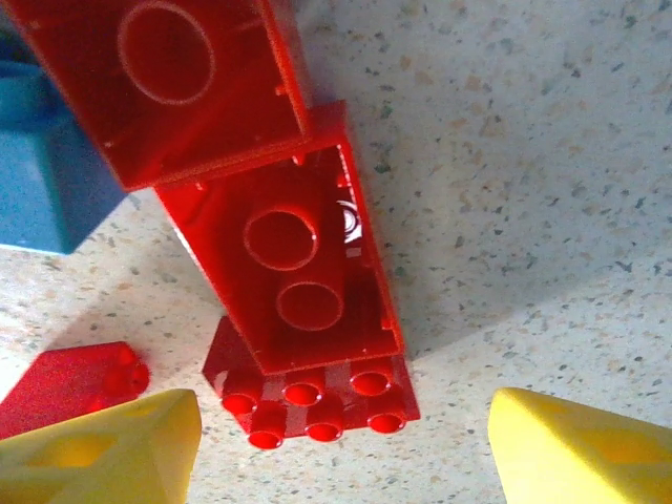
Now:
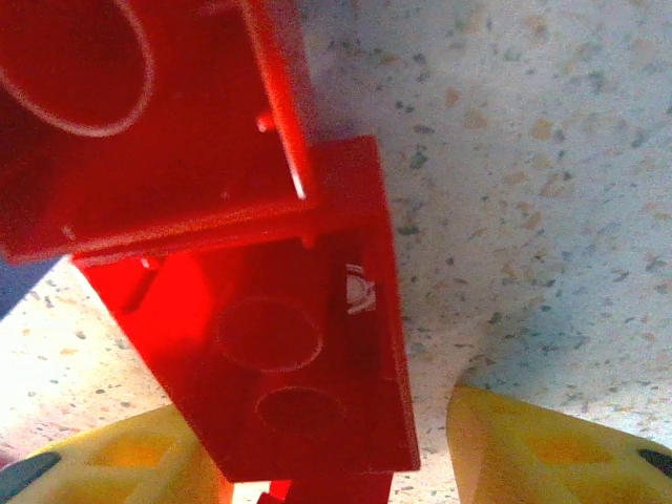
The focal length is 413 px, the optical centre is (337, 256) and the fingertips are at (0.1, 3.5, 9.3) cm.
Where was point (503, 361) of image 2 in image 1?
[471, 282]
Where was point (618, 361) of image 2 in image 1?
[565, 279]
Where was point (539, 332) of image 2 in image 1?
[496, 254]
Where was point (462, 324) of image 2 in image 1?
[433, 249]
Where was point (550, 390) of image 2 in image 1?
[513, 308]
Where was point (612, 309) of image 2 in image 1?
[551, 231]
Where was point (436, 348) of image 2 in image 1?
[415, 271]
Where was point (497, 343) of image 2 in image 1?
[463, 266]
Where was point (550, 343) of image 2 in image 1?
[506, 264]
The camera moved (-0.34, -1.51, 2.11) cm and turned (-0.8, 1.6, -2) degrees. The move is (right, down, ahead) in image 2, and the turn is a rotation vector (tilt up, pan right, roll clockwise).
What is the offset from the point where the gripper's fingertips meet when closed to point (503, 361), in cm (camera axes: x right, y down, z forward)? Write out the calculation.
Same point in image 1: (471, 282)
Lens distortion: small
Corrected for the turn = (471, 282) rotated by (0.8, -1.6, 2) degrees = (457, 280)
Parallax in y = 280 - 361 = -81 px
Pixels from centre = 280 - 256 = 24 px
Depth = (focal length * move down - pixels from centre * move ahead) / parallax = (413 * (-1.51) - 24 * 2.11) / (-81) = (-623.63 - 50.64) / (-81) = -674.27 / (-81) = 8.3 cm
Right of the camera = (x - centre x) * depth / focal length = (503 - 337) * 8.3 / 413 = 3.3 cm
Down from the camera = (y - centre y) * depth / focal length = (361 - 256) * 8.3 / 413 = 2.1 cm
Offset = (right, down, depth) - fingertips = (3.3, 2.1, 8.3) - (0.1, 3.5, 9.3) = (3.2, -1.4, -1.0) cm
Between the fingers? maybe
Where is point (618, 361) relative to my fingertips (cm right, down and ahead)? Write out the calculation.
Same point in image 1: (565, 279)
Lens distortion: small
Corrected for the turn = (565, 279) rotated by (0.8, -1.6, 2) degrees = (549, 281)
Parallax in y = 281 - 361 = -80 px
Pixels from centre = 281 - 256 = 25 px
Depth = (focal length * move down - pixels from centre * move ahead) / parallax = (413 * (-1.51) - 25 * 2.11) / (-80) = (-623.63 - 52.75) / (-80) = -676.38 / (-80) = 8.5 cm
Right of the camera: about 5.9 cm
Down from the camera: about 2.2 cm
Offset = (right, down, depth) - fingertips = (5.9, 2.2, 8.5) - (0.1, 3.5, 9.3) = (5.8, -1.3, -0.8) cm
Between the fingers? no
